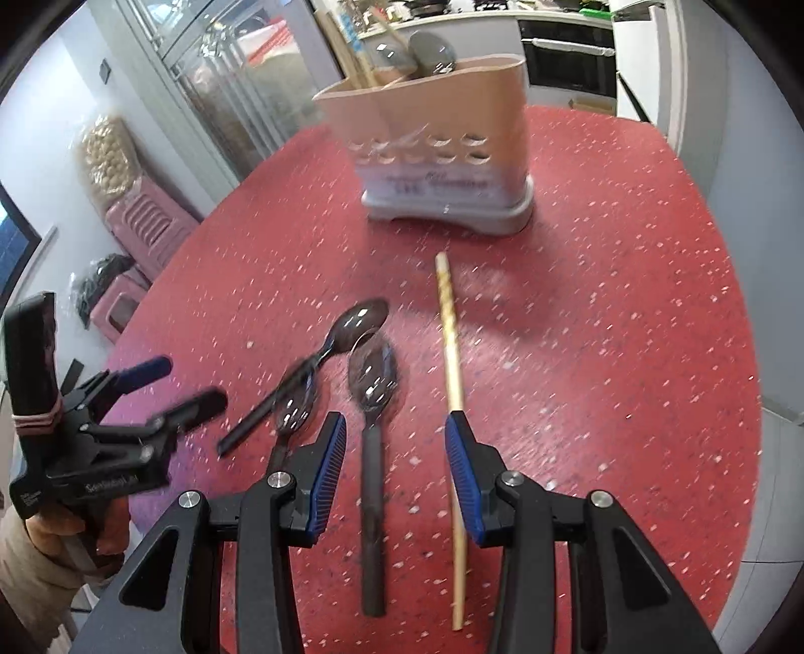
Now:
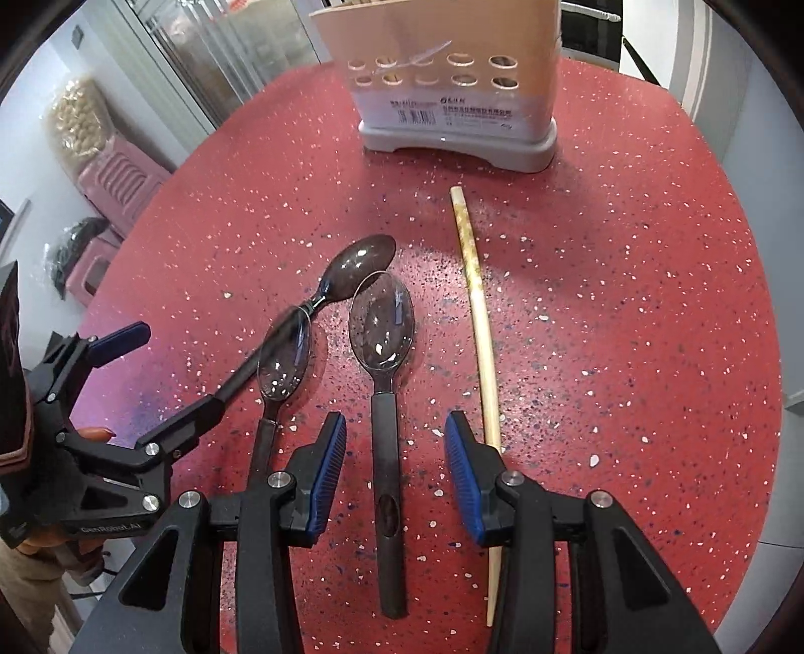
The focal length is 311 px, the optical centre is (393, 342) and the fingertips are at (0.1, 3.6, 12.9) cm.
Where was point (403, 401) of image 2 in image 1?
[387, 436]
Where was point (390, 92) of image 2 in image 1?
[385, 169]
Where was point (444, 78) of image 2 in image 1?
[428, 155]
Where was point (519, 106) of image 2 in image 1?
[492, 177]
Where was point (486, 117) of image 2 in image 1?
[465, 188]
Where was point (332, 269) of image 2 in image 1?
[337, 327]
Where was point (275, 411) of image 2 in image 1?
[286, 441]
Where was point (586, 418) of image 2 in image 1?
[545, 448]
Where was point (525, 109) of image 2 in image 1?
[498, 179]
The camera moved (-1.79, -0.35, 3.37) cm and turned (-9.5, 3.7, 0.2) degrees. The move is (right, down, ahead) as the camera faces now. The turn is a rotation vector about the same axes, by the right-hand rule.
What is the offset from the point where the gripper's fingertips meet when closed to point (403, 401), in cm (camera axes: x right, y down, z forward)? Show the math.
Same point in image 1: (387, 436)
Lens distortion: small
Without the rotation = (387, 436) rotated by (9.5, -3.7, -0.2) degrees = (368, 382)
Parallax in x = 368 - 403 = -35 px
Pixels from centre = 368 - 393 = -25 px
Depth = (focal length * move right - pixels from centre * move ahead) / parallax = (311 * (-1.79) - (-25) * 3.37) / (-35) = (-556.69 - (-84.25)) / (-35) = -472.44 / (-35) = 13.5 cm
Right of the camera = (x - centre x) * depth / focal length = (403 - 393) * 13.5 / 311 = 0.4 cm
Down from the camera = (y - centre y) * depth / focal length = (401 - 342) * 13.5 / 311 = 2.6 cm
Offset = (right, down, depth) - fingertips = (0.4, 2.6, 13.5) - (0.1, 3.6, 12.9) = (0.3, -1.0, 0.6) cm
Would the fingertips close on that exact spot? maybe
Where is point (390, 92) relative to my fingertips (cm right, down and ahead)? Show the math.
Same point in image 1: (385, 169)
Lens distortion: noticeable, but triangulation still works here
Without the rotation = (385, 169) rotated by (9.5, -3.7, -0.2) degrees = (362, 93)
Parallax in x = 362 - 390 = -28 px
Pixels from centre = 362 - 393 = -31 px
Depth = (focal length * move right - pixels from centre * move ahead) / parallax = (311 * (-1.79) - (-31) * 3.37) / (-28) = (-556.69 - (-104.47)) / (-28) = -452.22 / (-28) = 16.2 cm
Right of the camera ≈ -0.2 cm
Down from the camera ≈ -17.2 cm
Offset = (right, down, depth) - fingertips = (-0.2, -17.2, 16.2) - (0.1, 3.6, 12.9) = (-0.3, -20.8, 3.3) cm
Would the fingertips close on that exact spot? no
